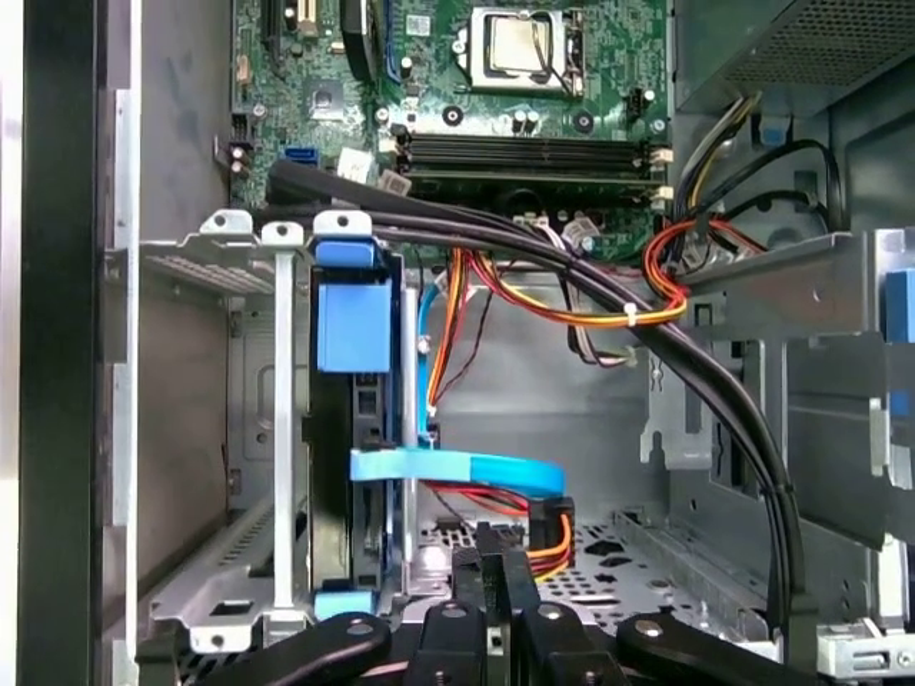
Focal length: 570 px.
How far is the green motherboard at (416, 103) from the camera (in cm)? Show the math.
Actual size ≈ 24.5 cm
Edges: (233, 103), (666, 103)
Size in the image = 666 - 233 = 433 px
Depth = focal length · actual size / size in the image = 570 · 24.5 / 433 = 32.3 cm
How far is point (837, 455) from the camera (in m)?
0.197
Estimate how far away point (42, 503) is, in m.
0.146
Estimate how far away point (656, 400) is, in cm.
27.9
